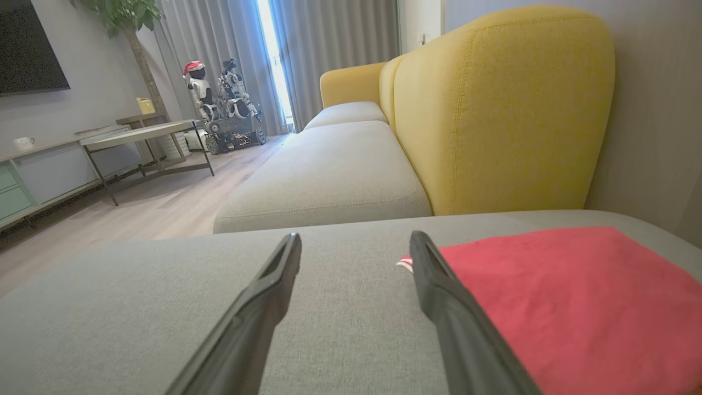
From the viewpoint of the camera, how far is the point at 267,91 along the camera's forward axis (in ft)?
11.670

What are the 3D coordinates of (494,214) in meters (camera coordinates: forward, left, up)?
(0.456, -0.243, 0.008)

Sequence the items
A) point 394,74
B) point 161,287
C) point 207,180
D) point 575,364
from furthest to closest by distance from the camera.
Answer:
point 207,180 → point 394,74 → point 161,287 → point 575,364

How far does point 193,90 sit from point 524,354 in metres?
4.093

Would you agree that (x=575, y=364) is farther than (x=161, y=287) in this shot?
No

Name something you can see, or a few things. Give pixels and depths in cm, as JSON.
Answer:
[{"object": "yellow sofa backrest", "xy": [494, 110], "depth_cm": 48.1}, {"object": "garment", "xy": [571, 297], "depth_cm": 18.4}, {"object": "pale seat cushion", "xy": [329, 181], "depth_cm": 71.5}]

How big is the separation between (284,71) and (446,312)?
3.974 meters

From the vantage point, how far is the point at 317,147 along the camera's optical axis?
1.048m

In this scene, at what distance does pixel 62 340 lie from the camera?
0.983 ft

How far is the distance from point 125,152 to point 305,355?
301.6 cm

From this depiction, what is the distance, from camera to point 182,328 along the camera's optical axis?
0.290 metres

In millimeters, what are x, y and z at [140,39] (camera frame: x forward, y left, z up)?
(2890, 2347, 1993)

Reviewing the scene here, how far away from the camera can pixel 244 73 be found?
3.442 m

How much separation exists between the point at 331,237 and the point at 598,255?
0.314 m

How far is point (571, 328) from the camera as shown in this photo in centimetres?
16.6

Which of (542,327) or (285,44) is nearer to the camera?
(542,327)

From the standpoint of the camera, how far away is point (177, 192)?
2061mm

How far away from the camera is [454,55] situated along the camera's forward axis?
0.500 metres
